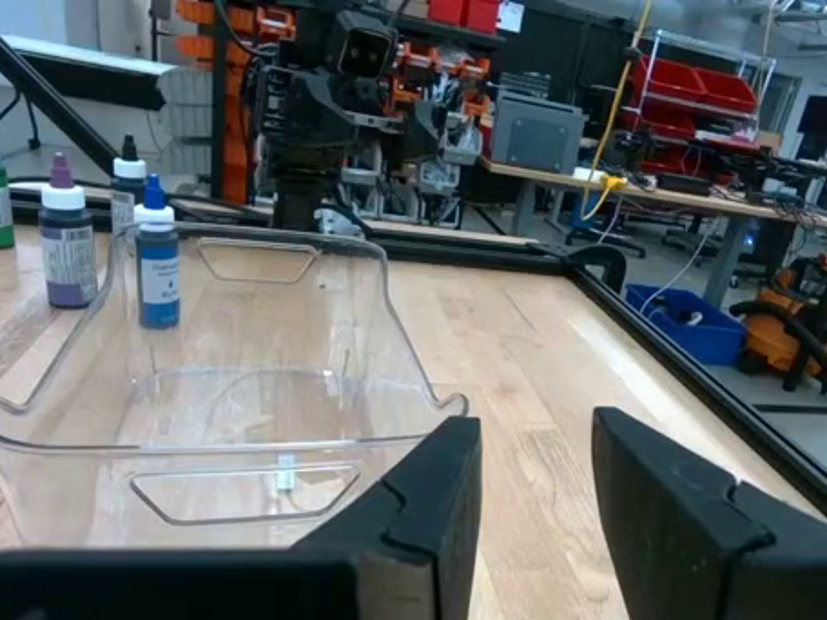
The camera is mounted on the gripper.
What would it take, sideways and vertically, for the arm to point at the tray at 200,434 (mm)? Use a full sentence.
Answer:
The horizontal and vertical correction to target the tray at 200,434 is 181 mm left and 129 mm down.
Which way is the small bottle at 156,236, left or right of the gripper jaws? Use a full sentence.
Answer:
To line up with the small bottle at 156,236, the gripper must shift left.
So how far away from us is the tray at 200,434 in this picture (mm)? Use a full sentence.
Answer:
The camera is separated from the tray at 200,434 by 355 mm.
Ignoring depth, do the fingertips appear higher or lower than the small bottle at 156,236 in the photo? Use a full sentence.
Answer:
In the photo, the fingertips appear lower than the small bottle at 156,236.
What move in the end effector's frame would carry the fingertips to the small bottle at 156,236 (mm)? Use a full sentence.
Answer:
The fingertips will meet the small bottle at 156,236 after a gripper-frame move of 255 mm left, 34 mm down and 340 mm forward.
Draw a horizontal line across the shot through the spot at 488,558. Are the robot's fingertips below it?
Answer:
No.
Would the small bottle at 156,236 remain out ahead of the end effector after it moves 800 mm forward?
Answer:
no
